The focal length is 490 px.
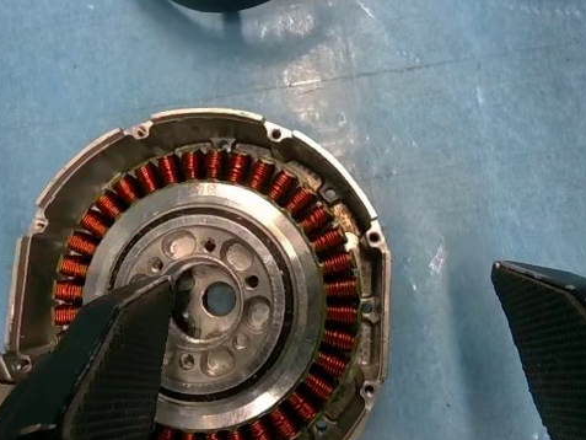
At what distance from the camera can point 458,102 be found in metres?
0.147

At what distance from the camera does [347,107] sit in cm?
14.9

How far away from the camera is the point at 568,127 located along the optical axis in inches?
5.58

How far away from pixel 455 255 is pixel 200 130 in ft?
0.260

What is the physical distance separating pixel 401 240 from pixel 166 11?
10.4 cm

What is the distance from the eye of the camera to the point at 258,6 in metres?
0.153

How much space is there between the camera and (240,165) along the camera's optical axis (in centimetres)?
12.3

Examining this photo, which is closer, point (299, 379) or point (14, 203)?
point (299, 379)

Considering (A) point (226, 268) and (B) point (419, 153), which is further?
(B) point (419, 153)

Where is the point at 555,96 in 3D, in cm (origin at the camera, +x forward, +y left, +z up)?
(14.3, -7.8, 3.7)

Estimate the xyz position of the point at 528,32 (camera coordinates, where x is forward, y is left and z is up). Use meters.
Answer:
(0.146, -0.071, 0.057)

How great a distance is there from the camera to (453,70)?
0.148 m

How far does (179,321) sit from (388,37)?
0.344 ft

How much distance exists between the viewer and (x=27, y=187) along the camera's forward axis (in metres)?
0.151

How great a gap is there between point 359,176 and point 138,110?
7.2 cm

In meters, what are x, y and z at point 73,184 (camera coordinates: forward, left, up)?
(0.124, 0.056, 0.009)

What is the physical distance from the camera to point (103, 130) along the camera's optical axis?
5.96 inches

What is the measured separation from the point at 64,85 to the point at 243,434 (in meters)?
0.121

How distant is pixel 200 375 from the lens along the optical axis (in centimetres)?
11.9

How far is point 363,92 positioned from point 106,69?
0.083 meters

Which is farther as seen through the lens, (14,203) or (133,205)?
(14,203)
